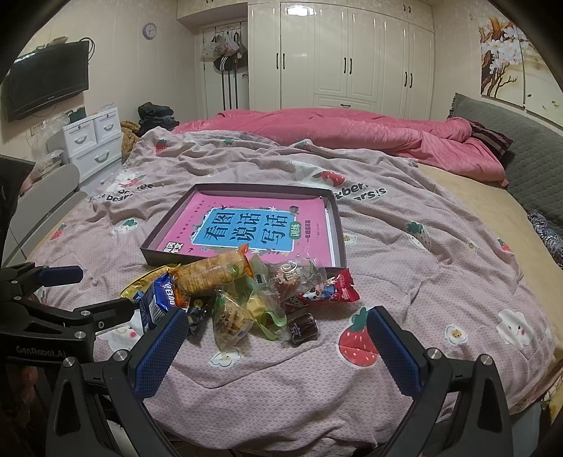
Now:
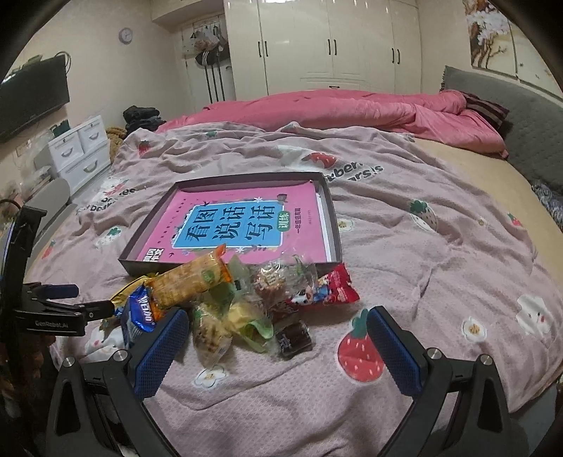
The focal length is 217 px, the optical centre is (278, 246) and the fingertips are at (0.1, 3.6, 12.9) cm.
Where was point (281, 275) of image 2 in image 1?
[297, 273]
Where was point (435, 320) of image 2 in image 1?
[422, 324]
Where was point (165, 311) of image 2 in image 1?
[188, 298]
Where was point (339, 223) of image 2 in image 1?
[344, 236]
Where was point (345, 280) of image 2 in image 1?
[348, 282]
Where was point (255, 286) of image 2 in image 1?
[275, 280]
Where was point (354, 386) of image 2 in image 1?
[353, 369]
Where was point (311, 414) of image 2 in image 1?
[316, 392]
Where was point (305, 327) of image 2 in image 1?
[313, 318]
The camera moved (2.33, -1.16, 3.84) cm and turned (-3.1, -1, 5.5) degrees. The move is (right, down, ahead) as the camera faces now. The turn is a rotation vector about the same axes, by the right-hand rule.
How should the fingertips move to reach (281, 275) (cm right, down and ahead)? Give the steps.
Same point in image 1: (297, 273)
Lens distortion: small
Corrected for the turn = (297, 273) rotated by (3.1, 1, -5.5) degrees = (303, 259)
Disparity in x = 303 − 281 = 22 px
Pixels from centre = 303 − 278 = 25 px
Depth = (focal length × move right − pixels from centre × move ahead) / disparity = (217 × 2.33 − 25 × 3.84) / 22 = (505.61 − 96) / 22 = 409.61 / 22 = 18.6 cm
Right of the camera = (x − centre x) × depth / focal length = (281 − 278) × 18.6 / 217 = 0.3 cm
Down from the camera = (y − centre y) × depth / focal length = (275 − 246) × 18.6 / 217 = 2.5 cm
Offset = (right, down, depth) − fingertips = (0.3, 2.5, 18.6) − (0.1, 3.6, 12.9) = (0.2, -1.1, 5.7) cm
Between the fingers? no
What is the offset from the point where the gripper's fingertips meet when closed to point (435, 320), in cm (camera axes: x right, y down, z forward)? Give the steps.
Same point in image 1: (422, 324)
Lens distortion: too large to triangulate
Estimated depth ≈ 17.8 cm
Right of the camera ≈ 16.9 cm
Down from the camera ≈ 8.0 cm
Offset = (right, down, depth) − fingertips = (16.9, 8.0, 17.8) − (0.1, 3.6, 12.9) = (16.8, 4.4, 4.9) cm
Between the fingers? no
